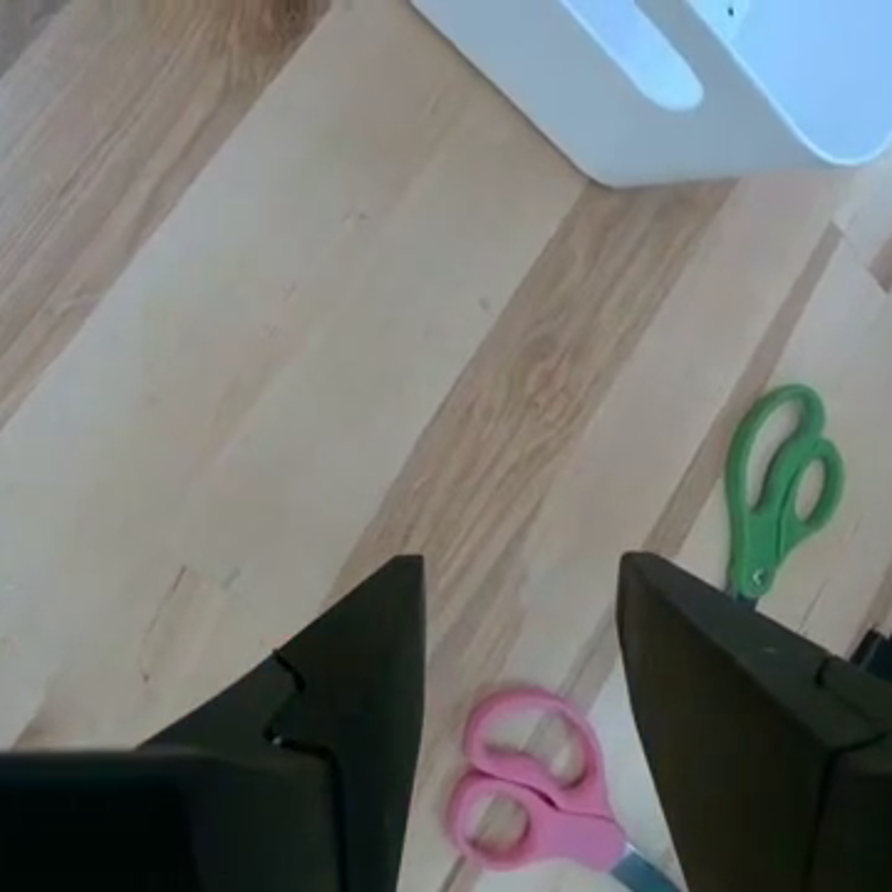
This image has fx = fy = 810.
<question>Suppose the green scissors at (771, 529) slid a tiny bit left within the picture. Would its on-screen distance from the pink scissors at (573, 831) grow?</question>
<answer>no</answer>
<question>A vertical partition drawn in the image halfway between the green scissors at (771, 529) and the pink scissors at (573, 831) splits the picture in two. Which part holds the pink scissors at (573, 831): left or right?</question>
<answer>left</answer>
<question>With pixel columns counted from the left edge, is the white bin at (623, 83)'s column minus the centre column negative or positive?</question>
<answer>positive</answer>
